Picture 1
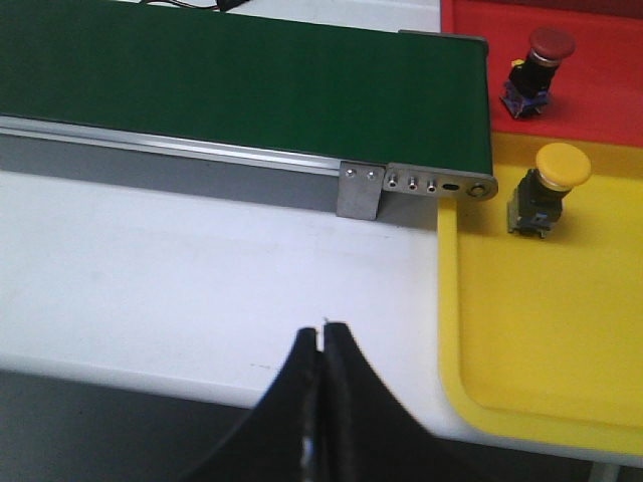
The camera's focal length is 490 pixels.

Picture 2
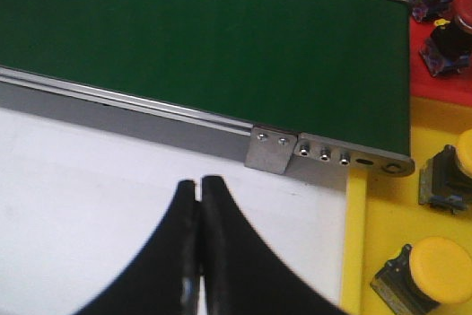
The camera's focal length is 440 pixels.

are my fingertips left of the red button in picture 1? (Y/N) Y.
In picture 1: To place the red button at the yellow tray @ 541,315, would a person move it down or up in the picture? Down.
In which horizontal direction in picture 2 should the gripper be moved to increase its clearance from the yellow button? Left.
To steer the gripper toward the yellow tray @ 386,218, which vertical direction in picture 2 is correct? Down.
